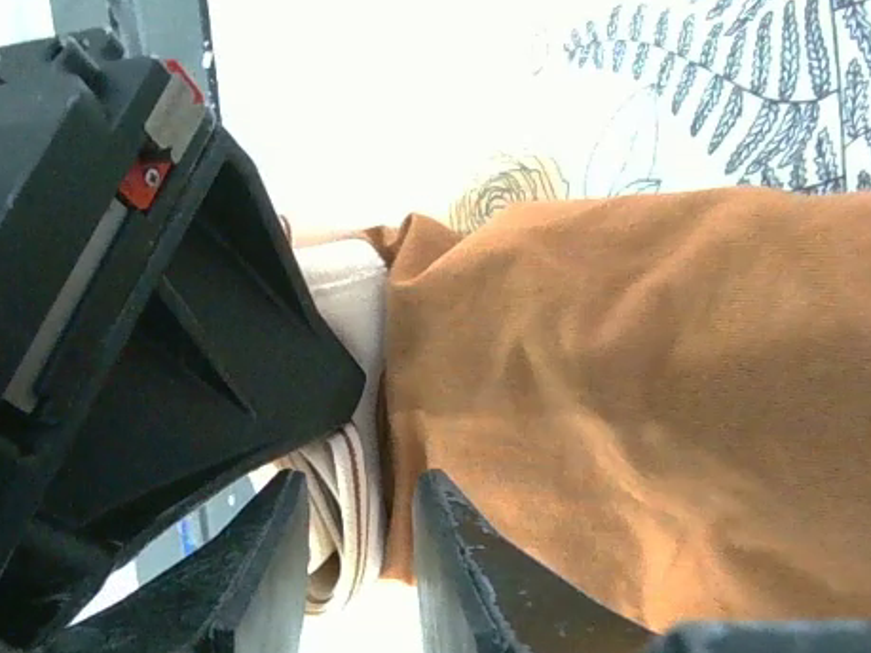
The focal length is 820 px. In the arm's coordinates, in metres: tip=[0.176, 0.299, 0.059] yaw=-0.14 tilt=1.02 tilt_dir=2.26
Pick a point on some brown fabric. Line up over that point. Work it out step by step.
Brown fabric: pixel (784, 405)
Spot straight below the gripper: (359, 488)
Error right in the image ~ 0.057 m
Error up in the image ~ 0.021 m
Image right, in the arm's axes = (cos(yaw), sin(yaw)) = (cos(-0.14), sin(-0.14)) = (0.990, -0.140)
Image up, in the arm's axes = (-sin(yaw), cos(yaw)) = (0.140, 0.990)
Move = error right * image right + error up * image up = 0.057 * (0.990, -0.140) + 0.021 * (0.140, 0.990) = (0.059, 0.013) m
Target = tip + move = (0.176, 0.299) + (0.059, 0.013) = (0.235, 0.312) m
Length of the move = sqrt(0.059**2 + 0.013**2) = 0.060 m
Already lined up (within 0.02 m)? 0.060 >= 0.02, so no
